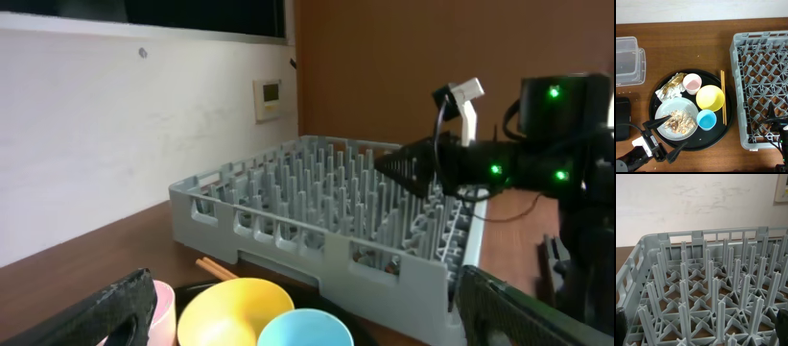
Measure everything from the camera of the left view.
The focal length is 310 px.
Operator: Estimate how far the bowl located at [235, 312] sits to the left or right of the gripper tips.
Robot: My estimate is 8.6 centimetres left.
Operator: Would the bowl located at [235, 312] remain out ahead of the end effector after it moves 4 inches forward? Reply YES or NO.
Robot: YES
